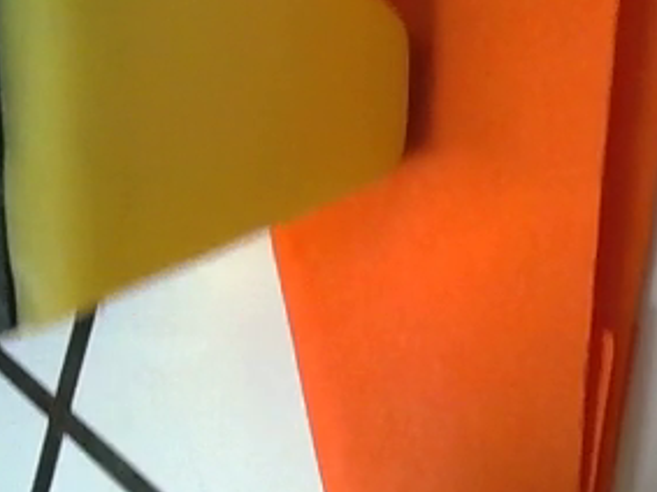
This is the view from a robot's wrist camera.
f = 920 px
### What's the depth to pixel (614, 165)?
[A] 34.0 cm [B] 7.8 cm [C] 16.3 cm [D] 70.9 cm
B

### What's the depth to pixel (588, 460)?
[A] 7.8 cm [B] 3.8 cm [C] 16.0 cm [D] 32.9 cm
A

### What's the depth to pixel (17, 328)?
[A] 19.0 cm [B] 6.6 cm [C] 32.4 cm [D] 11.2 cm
B

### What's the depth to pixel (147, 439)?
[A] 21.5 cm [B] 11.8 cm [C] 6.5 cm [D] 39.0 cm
B

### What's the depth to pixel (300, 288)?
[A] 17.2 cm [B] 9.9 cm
B

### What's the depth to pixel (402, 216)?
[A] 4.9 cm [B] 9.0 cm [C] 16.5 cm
B

